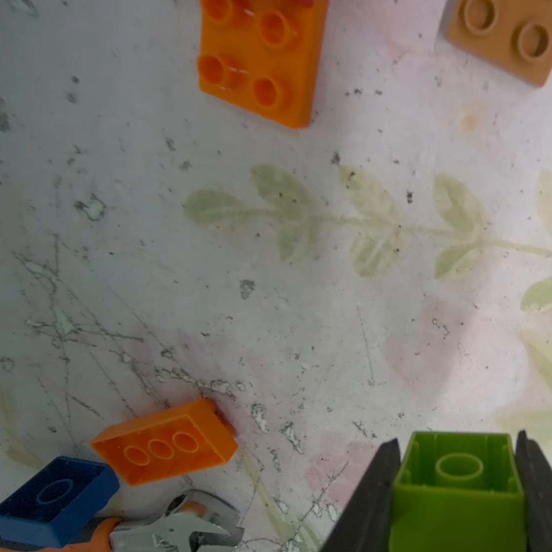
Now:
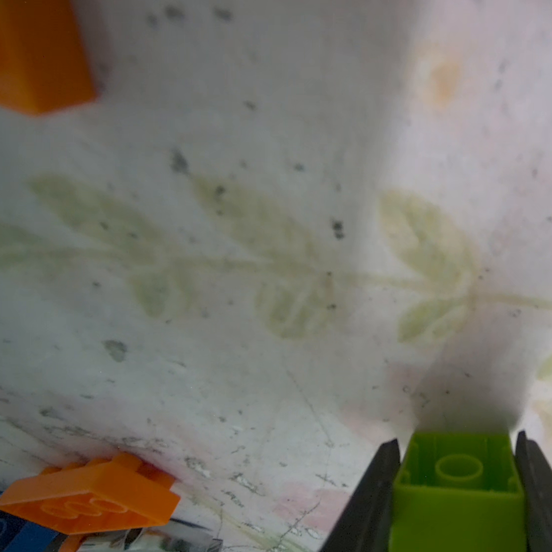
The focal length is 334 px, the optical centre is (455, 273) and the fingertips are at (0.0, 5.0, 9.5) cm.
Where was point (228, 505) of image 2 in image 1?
[267, 470]
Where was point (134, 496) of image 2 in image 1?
[212, 431]
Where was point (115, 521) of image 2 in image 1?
[182, 465]
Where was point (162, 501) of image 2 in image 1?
[227, 443]
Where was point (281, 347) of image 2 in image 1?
[358, 284]
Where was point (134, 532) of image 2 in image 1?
[177, 501]
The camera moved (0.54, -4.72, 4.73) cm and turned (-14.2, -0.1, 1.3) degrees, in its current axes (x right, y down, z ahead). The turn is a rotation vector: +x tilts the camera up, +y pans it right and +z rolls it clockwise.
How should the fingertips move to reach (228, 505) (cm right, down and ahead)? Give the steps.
Same point in image 1: (267, 470)
Lens distortion: small
Corrected for the turn = (267, 470) rotated by (14.2, 0.1, -1.3) degrees = (290, 374)
Disparity in y = 374 - 505 = -131 px
Pixels from centre = 374 - 273 = 101 px
Depth = (focal length * move down - pixels from centre * move ahead) / disparity = (334 * (-4.72) - 101 * 4.73) / (-131) = (-1576.48 - 477.73) / (-131) = -2054.21 / (-131) = 15.7 cm
Right of the camera ~ -10.7 cm
Down from the camera ~ 10.3 cm
From the fingertips = (right, down, depth) - fingertips = (-10.7, 10.3, 15.7) - (0.0, 5.0, 9.5) = (-10.7, 5.3, 6.2) cm
Is that point where the fingertips would close? no
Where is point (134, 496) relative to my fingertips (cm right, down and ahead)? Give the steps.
Same point in image 1: (212, 431)
Lens distortion: small
Corrected for the turn = (212, 431) rotated by (14.2, 0.1, -1.3) degrees = (235, 343)
Disparity in y = 343 - 496 = -153 px
Pixels from centre = 343 - 273 = 70 px
Depth = (focal length * move down - pixels from centre * move ahead) / disparity = (334 * (-4.72) - 70 * 4.73) / (-153) = (-1576.48 - 331.1) / (-153) = -1907.58 / (-153) = 12.5 cm
Right of the camera ~ -12.1 cm
Down from the camera ~ 7.9 cm
From the fingertips = (right, down, depth) - fingertips = (-12.1, 7.9, 12.5) - (0.0, 5.0, 9.5) = (-12.1, 2.9, 3.0) cm
Is that point where the fingertips would close? no
